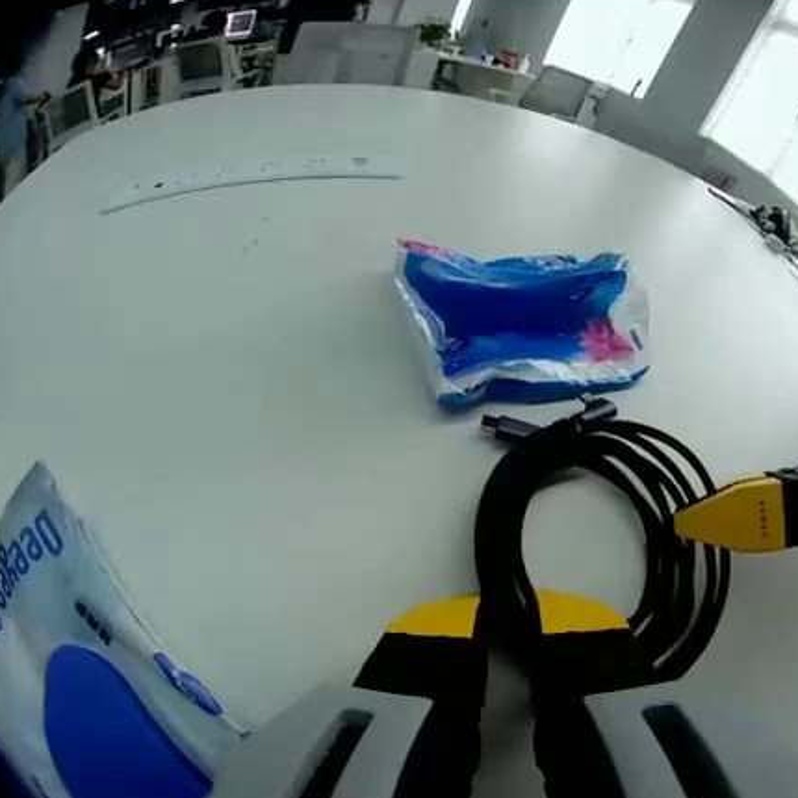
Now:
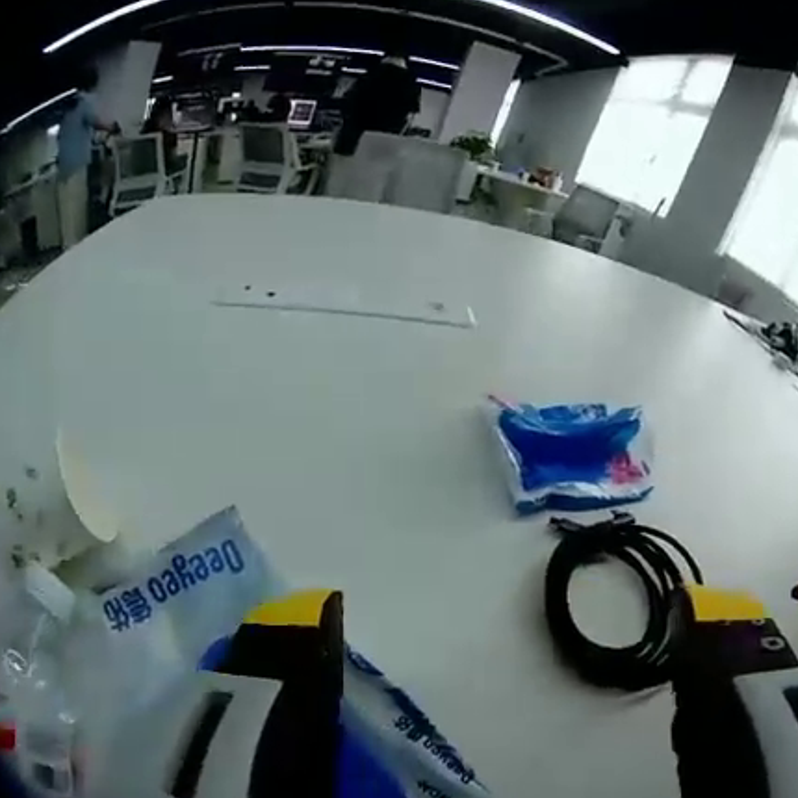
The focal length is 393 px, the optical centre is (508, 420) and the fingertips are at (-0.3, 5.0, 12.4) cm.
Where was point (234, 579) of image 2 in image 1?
[55, 564]
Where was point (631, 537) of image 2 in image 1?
[613, 440]
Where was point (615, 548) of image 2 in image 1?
[590, 459]
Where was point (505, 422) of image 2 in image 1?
[414, 271]
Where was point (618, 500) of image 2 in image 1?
[599, 386]
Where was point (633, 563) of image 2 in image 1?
[618, 479]
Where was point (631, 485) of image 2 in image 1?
[617, 363]
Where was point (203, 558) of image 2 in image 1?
[19, 545]
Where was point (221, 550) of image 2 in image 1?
[36, 528]
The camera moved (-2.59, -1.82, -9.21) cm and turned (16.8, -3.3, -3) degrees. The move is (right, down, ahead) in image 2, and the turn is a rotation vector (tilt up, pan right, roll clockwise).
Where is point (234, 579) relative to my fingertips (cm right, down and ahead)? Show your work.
Same point in image 1: (55, 564)
Lens distortion: too large to triangulate
Depth ≈ 14.2 cm
Right of the camera ≈ -13.1 cm
Down from the camera ≈ 7.6 cm
Offset = (right, down, depth) - fingertips = (-13.1, 7.6, 14.2) - (-0.3, 5.0, 12.4) = (-12.8, 2.6, 1.8) cm
Between the fingers? no
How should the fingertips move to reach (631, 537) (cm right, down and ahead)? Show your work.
Same point in image 1: (613, 440)
Lens distortion: too large to triangulate
Depth ≈ 24.2 cm
Right of the camera ≈ 8.1 cm
Down from the camera ≈ 7.7 cm
Offset = (right, down, depth) - fingertips = (8.1, 7.7, 24.2) - (-0.3, 5.0, 12.4) = (8.4, 2.7, 11.8) cm
Between the fingers? no
